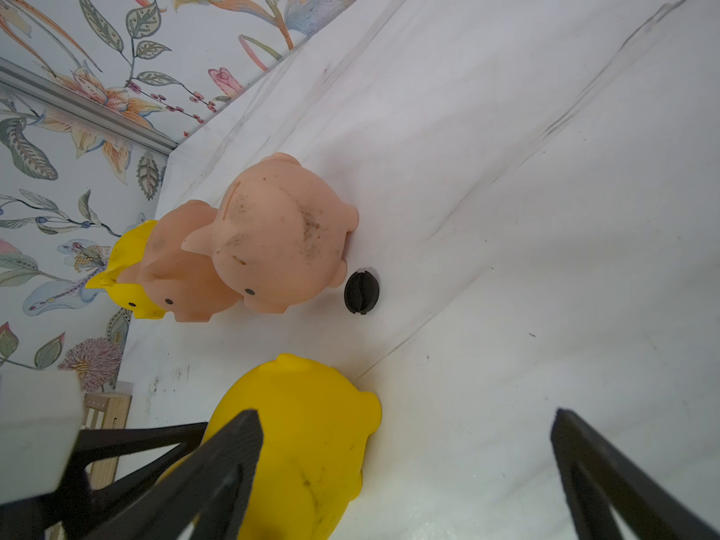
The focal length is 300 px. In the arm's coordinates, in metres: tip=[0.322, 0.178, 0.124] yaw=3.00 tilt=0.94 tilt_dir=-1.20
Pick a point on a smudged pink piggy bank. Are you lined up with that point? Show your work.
Smudged pink piggy bank: at (274, 239)
Where the gripper would land if lowered vertically: (508, 400)
Gap right in the picture ≈ -0.130 m
Gap up in the picture ≈ 0.098 m
Picture right, in the arm's axes = (cos(yaw), sin(yaw)) = (cos(3.00), sin(3.00)) = (-0.990, 0.141)
Picture up, in the arm's axes = (-sin(yaw), cos(yaw)) = (-0.141, -0.990)
Move = gap right * picture right + gap up * picture up = -0.130 * (-0.990, 0.141) + 0.098 * (-0.141, -0.990) = (0.115, -0.115) m
Target = tip + move = (0.322, 0.178) + (0.115, -0.115) = (0.437, 0.063) m
Distance to move = sqrt(0.115^2 + (-0.115)^2) = 0.163 m
Lined up (within 0.02 m)? 0.163 >= 0.02, so no
